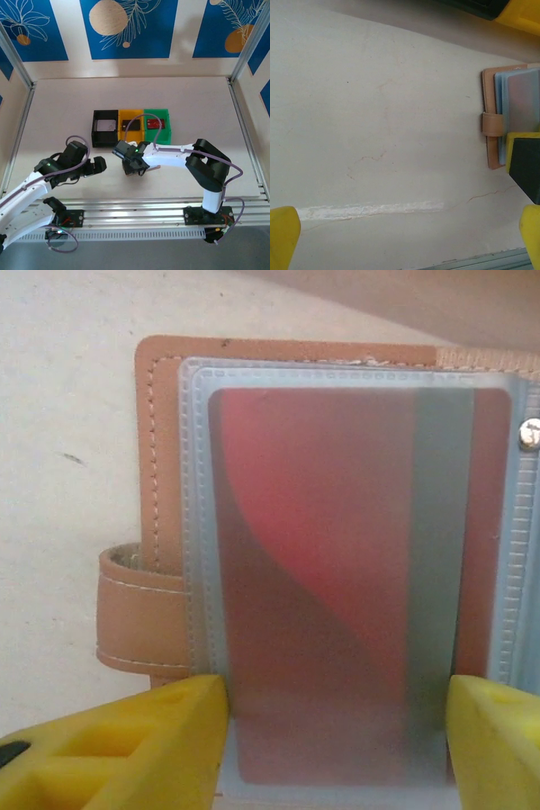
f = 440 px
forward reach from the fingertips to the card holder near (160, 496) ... 0.8 inches
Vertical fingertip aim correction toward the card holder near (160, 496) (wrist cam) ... Up
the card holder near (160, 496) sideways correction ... Left: 1.5 inches
